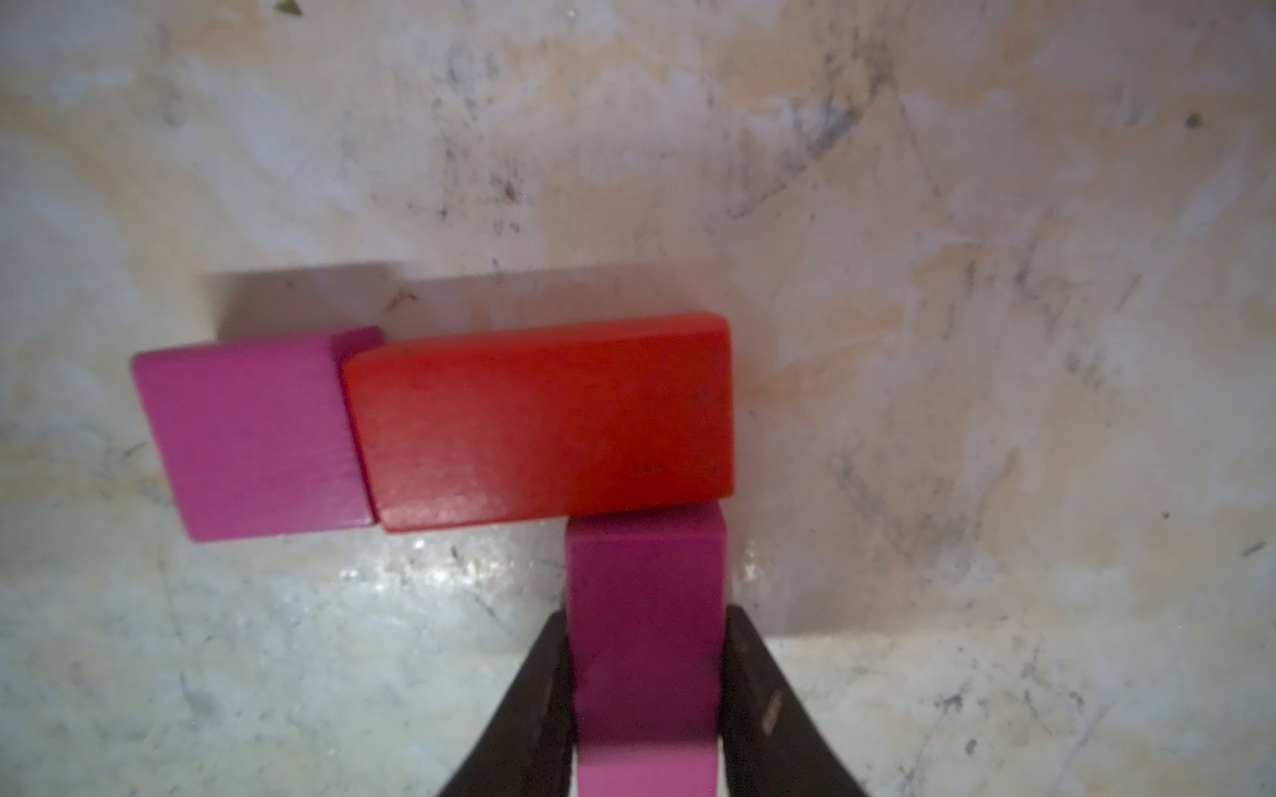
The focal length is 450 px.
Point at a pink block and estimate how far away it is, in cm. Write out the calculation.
Location: (644, 560)
Endpoints: (571, 649), (721, 649)
Size in pixels = 721 − 571 = 150 px
Actual size ≈ 2.7 cm
Distance from the camera = focal length × actual size / size in pixels = 450 × 2.7 / 150 = 8.1 cm
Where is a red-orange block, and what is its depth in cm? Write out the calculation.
Location: (578, 419)
Endpoints: (358, 441), (732, 405)
Size in pixels = √((732 − 358)² + (441 − 405)²) = 376 px
Actual size ≈ 6.1 cm
Distance from the camera = focal length × actual size / size in pixels = 450 × 6.1 / 376 = 7.3 cm
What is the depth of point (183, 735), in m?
0.101
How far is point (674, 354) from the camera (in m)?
0.072
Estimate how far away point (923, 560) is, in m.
0.100
